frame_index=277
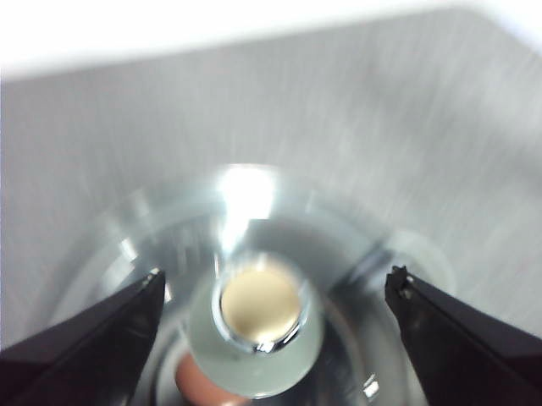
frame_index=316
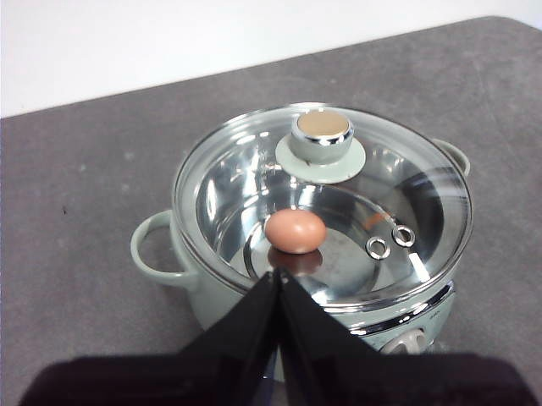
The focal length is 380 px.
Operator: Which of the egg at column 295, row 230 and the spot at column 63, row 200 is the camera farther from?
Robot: The spot at column 63, row 200.
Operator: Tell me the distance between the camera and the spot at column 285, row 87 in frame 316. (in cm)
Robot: 71.4 centimeters.
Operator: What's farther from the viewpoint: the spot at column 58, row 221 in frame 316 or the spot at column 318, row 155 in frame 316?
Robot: The spot at column 58, row 221 in frame 316.
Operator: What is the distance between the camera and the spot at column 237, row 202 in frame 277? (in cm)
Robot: 28.4 centimeters.
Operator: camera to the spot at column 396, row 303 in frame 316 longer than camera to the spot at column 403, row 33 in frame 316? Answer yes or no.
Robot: No.
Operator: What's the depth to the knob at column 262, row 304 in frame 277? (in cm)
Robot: 18.2 centimeters.
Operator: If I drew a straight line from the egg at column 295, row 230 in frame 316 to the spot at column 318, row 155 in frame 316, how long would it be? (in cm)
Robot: 9.2 centimeters.
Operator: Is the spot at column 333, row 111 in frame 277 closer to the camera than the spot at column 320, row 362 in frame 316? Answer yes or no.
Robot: No.
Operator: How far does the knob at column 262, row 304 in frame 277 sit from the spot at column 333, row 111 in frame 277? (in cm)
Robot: 45.0 centimeters.
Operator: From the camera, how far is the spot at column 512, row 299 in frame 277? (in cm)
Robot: 43.1 centimeters.
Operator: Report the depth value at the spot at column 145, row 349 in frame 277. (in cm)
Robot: 11.5 centimeters.
